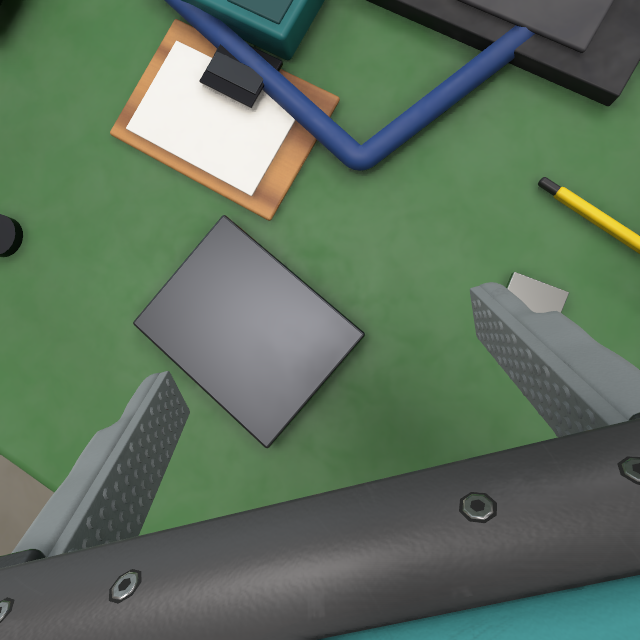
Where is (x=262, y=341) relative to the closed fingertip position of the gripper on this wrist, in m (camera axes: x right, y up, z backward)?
(-0.054, -0.008, -0.235)

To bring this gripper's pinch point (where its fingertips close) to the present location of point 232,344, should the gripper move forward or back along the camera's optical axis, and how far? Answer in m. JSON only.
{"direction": "forward", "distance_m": 0.238}

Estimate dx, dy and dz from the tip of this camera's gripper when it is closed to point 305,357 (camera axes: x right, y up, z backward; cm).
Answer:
(-1.4, -2.2, -22.9)

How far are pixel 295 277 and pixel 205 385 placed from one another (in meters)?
0.132

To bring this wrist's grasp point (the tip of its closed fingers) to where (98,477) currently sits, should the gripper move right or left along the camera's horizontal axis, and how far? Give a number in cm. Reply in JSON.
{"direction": "left", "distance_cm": 5.7}

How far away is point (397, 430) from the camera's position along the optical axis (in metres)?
0.382

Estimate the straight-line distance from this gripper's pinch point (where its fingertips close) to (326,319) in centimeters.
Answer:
23.0

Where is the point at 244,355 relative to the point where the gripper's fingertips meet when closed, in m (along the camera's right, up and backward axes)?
(-0.071, -0.021, -0.236)

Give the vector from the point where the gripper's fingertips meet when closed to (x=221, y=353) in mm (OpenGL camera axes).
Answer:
(-93, -19, -239)

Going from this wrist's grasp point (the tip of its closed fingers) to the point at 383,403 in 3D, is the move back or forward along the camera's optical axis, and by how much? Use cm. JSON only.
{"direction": "forward", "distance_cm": 23.3}

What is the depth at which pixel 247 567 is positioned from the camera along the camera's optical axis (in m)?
0.056

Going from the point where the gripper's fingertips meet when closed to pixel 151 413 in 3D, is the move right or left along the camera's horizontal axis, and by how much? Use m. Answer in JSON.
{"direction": "left", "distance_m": 0.055}

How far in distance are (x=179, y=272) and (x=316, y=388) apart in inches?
6.80

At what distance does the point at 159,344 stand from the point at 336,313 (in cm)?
17.3

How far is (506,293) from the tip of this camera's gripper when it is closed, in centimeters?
6.5

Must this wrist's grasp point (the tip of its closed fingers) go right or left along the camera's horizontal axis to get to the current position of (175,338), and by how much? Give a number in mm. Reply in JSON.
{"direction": "left", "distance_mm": 139}

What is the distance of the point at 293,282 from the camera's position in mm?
388

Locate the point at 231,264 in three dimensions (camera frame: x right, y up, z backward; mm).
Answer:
(-84, 53, -396)

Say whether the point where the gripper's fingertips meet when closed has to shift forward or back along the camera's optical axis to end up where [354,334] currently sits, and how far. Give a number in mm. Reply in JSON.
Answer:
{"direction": "forward", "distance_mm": 225}

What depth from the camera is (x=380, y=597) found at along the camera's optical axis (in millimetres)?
48
